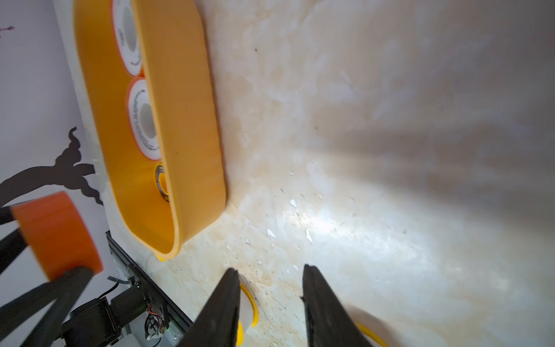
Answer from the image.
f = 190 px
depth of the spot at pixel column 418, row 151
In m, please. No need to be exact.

Approximately 0.11 m

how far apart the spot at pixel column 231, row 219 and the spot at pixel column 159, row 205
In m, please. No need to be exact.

Approximately 0.11 m

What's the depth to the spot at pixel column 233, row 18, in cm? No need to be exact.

Approximately 16 cm

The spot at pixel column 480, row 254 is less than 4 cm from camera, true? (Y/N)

N

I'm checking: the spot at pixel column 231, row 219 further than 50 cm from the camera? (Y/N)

N

